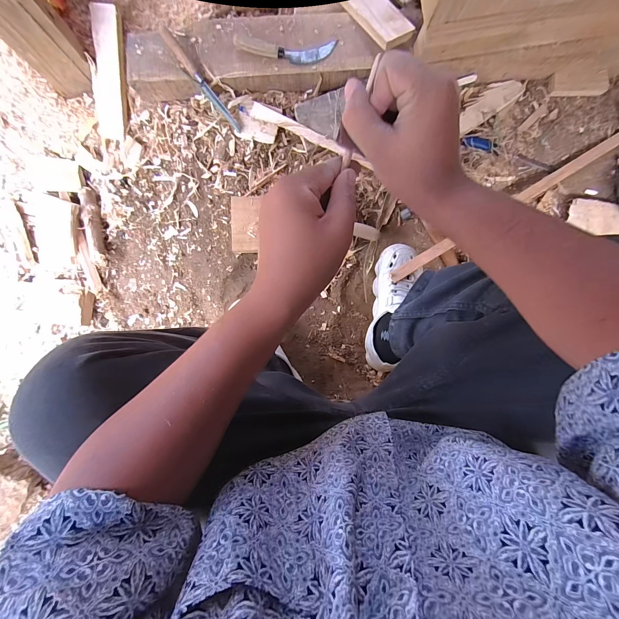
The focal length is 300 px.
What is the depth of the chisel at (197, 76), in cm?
61.5
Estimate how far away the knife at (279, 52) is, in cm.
61.2
